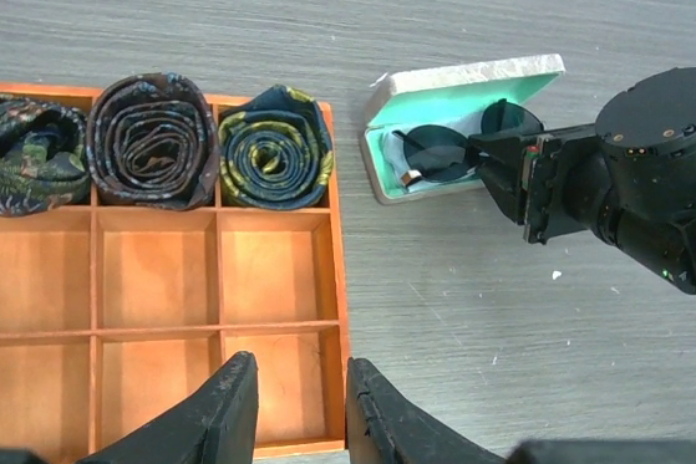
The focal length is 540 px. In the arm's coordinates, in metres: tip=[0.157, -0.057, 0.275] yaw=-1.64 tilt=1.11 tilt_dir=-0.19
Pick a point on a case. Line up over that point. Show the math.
Case: pixel (423, 96)
Spot straight below the gripper: (218, 401)
Error right in the image ≈ 0.139 m
Error up in the image ≈ 0.229 m
Image right, in the arm's axes = (cos(yaw), sin(yaw)) = (cos(-1.64), sin(-1.64)) = (-0.069, -0.998)
Image up, in the arm's axes = (-sin(yaw), cos(yaw)) = (0.998, -0.069)
Move = error right × image right + error up × image up = 0.139 × (-0.069, -0.998) + 0.229 × (0.998, -0.069) = (0.219, -0.155) m
Goal = tip + move = (0.157, -0.057) + (0.219, -0.155) = (0.376, -0.212) m
Distance to move = √(0.219² + (-0.155)²) = 0.268 m
Lined up to begin with (within 0.02 m)? 0.268 ≥ 0.02, so no
